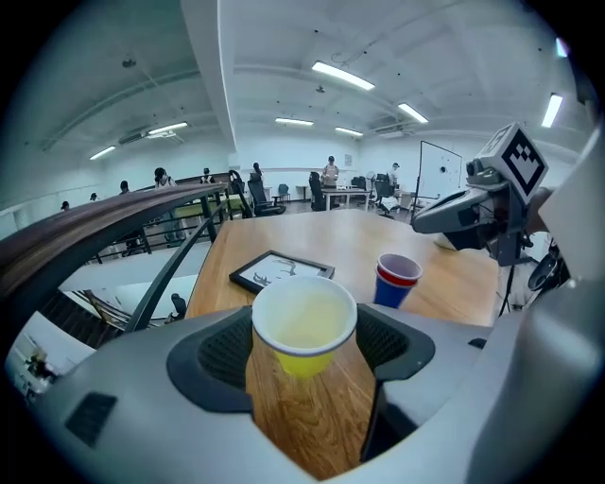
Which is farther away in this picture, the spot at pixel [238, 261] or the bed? I'd need a view that shows the bed, and this one doesn't.
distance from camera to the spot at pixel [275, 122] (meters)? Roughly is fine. 4.4 m
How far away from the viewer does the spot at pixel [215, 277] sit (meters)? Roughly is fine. 0.3 m
